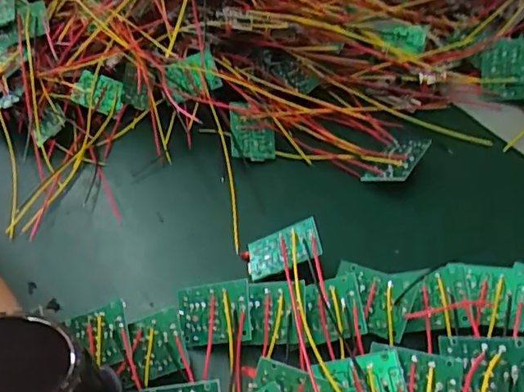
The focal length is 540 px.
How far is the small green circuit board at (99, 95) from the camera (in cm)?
35.3
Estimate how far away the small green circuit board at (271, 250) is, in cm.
25.6
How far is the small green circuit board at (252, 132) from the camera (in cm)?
31.7
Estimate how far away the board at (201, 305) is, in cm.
23.6
